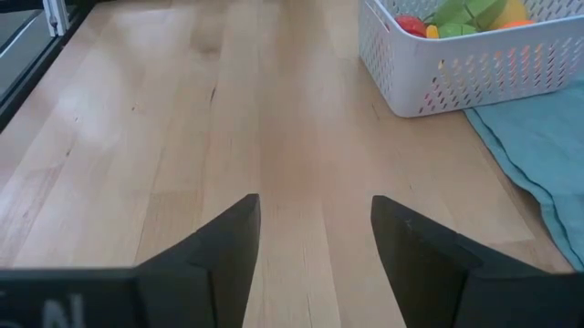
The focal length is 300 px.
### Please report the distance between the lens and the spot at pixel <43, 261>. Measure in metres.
around 0.220 metres

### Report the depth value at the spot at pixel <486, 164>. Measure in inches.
around 9.6 inches

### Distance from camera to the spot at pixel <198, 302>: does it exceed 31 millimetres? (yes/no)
yes

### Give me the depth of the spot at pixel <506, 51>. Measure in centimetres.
around 22.3 centimetres

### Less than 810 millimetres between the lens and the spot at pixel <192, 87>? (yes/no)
yes

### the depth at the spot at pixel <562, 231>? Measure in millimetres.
around 203 millimetres

